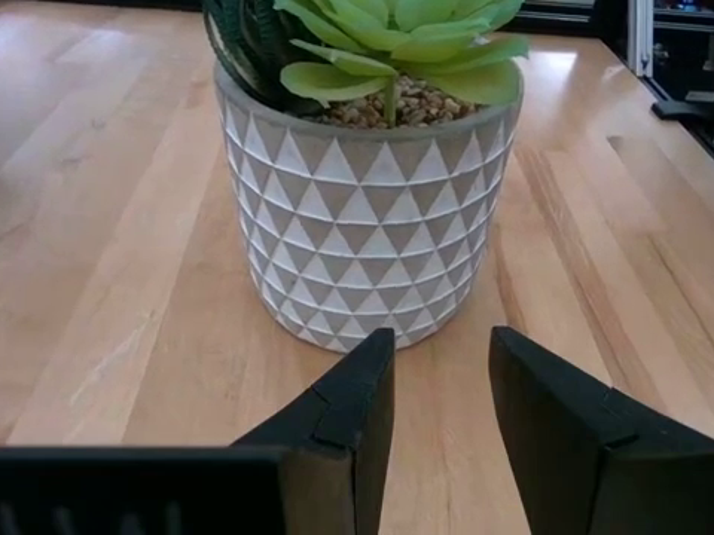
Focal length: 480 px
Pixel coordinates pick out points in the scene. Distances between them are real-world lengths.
- spatial distance the spot at pixel (277, 72) to the spot at pixel (52, 303): 0.188m
- the spot at pixel (52, 303) distance to camera: 0.266m
- distance between the spot at pixel (284, 245) and the spot at pixel (158, 187): 0.176m
- distance from camera to the spot at pixel (158, 187): 0.340m
- depth of the spot at pixel (284, 245): 0.205m
- the spot at pixel (225, 442) vs the spot at pixel (277, 72) farther: the spot at pixel (225, 442)
- proximity winner the spot at pixel (499, 138) vs the spot at pixel (705, 266): the spot at pixel (499, 138)
